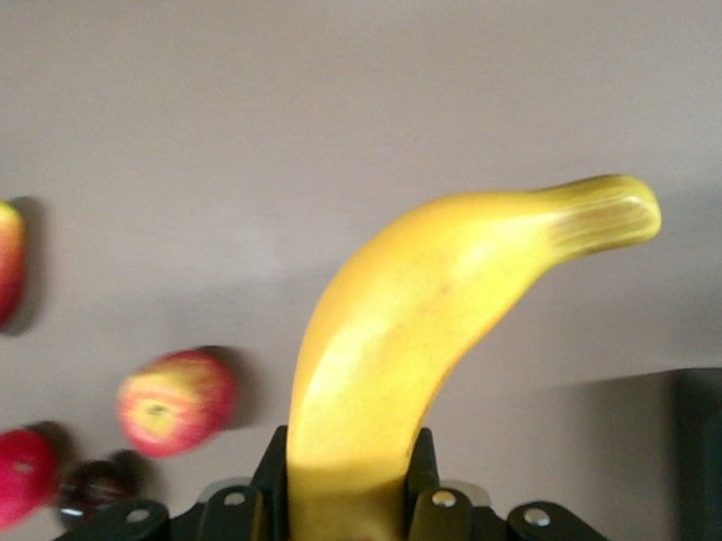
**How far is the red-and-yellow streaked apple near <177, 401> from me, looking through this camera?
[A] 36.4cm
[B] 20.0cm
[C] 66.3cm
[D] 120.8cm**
[A]

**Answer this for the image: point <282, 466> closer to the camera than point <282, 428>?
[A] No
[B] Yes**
[B]

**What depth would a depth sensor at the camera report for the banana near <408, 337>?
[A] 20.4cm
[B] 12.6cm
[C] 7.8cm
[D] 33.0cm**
[B]

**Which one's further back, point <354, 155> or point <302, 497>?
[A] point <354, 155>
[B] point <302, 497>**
[A]

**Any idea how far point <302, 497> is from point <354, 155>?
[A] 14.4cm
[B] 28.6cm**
[B]

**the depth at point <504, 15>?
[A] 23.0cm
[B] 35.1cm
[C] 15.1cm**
[B]

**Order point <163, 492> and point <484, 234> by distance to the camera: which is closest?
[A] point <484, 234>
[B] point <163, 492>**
[A]

